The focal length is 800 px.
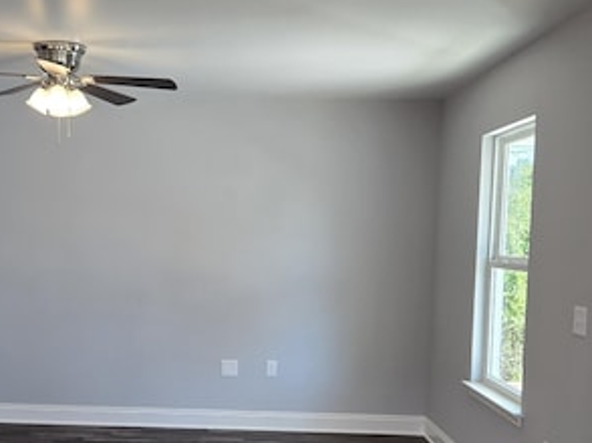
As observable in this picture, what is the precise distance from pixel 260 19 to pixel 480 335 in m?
2.40

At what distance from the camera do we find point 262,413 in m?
5.78

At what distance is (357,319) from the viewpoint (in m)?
5.85

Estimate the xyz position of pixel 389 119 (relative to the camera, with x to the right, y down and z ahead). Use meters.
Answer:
(0.65, -0.70, 5.88)

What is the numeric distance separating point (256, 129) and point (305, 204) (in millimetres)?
635

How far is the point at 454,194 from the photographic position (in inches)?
217

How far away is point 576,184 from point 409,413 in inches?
111

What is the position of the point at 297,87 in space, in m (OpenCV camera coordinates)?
(-0.01, -0.86, 5.38)

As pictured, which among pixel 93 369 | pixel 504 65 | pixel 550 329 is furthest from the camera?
pixel 93 369

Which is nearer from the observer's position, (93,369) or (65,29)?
(65,29)

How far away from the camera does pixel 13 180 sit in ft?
18.6

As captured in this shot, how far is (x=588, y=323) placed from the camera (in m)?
3.33

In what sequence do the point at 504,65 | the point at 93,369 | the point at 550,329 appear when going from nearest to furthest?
1. the point at 550,329
2. the point at 504,65
3. the point at 93,369

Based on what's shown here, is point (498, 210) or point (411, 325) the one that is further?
point (411, 325)

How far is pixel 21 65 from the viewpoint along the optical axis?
14.9ft

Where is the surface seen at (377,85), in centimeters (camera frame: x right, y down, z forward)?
(50, -85, 532)

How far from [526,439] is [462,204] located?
1.81 metres

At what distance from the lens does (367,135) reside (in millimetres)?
5878

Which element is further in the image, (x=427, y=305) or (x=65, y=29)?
(x=427, y=305)

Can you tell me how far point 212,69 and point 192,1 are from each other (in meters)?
1.37

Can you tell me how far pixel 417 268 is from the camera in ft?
19.3

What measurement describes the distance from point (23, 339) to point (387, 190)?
286 centimetres

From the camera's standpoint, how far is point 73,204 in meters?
5.70
